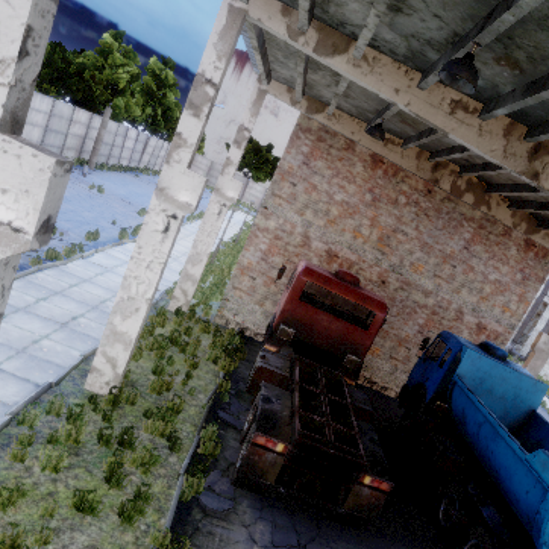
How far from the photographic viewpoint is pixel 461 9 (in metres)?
6.37

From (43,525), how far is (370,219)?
539 inches

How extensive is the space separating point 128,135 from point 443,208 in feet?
126

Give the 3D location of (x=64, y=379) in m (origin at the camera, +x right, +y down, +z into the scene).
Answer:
(-4.21, 2.24, 10.44)

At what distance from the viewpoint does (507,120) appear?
9.20 m

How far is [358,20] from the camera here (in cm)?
833

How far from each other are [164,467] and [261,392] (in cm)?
241

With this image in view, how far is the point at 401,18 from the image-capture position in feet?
24.6

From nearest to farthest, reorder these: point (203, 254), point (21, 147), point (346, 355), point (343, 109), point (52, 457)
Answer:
point (21, 147) → point (52, 457) → point (346, 355) → point (343, 109) → point (203, 254)

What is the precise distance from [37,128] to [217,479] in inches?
1196

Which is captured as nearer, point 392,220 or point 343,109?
point 343,109

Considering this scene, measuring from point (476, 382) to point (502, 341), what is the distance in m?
6.17

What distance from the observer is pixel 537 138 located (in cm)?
873

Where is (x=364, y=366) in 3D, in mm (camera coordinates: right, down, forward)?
(3513, 3573, 18116)

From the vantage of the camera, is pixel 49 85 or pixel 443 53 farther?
pixel 49 85

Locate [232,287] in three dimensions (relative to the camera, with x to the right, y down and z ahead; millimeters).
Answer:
(-1372, 585, 17854)

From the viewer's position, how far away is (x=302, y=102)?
1609cm

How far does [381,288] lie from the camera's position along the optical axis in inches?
693

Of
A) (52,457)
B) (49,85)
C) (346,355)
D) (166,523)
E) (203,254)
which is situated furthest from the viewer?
(49,85)

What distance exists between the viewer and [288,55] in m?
12.5

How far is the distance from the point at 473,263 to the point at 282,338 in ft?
26.7

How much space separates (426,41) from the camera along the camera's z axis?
782 cm

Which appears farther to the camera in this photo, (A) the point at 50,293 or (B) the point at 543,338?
(B) the point at 543,338
